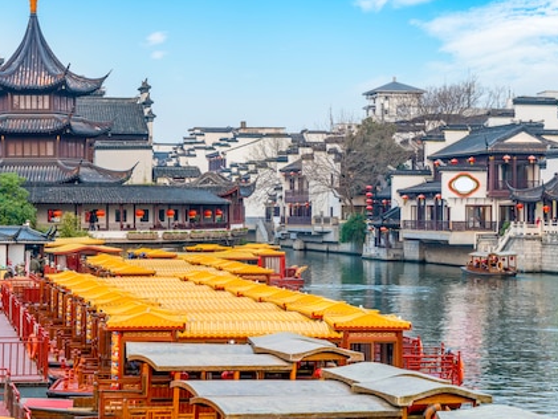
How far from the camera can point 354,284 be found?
2449 inches

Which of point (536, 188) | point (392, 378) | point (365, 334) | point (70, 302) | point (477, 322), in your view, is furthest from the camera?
point (536, 188)

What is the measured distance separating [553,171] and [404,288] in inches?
710

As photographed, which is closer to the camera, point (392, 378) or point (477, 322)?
point (392, 378)

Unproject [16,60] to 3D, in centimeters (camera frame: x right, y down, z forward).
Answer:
(-1648, -937, 7383)

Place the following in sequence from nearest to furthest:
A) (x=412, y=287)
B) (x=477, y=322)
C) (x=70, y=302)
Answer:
(x=70, y=302) < (x=477, y=322) < (x=412, y=287)

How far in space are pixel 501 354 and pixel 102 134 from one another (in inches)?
1772

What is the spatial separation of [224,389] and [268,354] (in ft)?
10.1

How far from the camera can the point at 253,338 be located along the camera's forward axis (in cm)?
1987

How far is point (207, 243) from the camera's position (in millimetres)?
71557

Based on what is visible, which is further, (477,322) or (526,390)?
(477,322)

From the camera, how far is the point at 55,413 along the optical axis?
19.3 m

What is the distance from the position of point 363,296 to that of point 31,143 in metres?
28.5

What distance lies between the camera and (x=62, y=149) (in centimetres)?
7426

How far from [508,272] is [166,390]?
48.7 m

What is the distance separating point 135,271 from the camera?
36.6m

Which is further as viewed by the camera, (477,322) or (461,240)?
(461,240)

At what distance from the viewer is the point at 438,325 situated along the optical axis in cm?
4327

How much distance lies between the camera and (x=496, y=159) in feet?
252

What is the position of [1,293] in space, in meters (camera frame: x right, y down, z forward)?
(-9.10, 2.77, 38.71)

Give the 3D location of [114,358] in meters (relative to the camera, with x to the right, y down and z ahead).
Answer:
(-2.85, 2.59, 20.43)

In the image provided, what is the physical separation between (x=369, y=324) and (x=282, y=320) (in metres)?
2.03

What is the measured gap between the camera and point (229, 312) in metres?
24.1
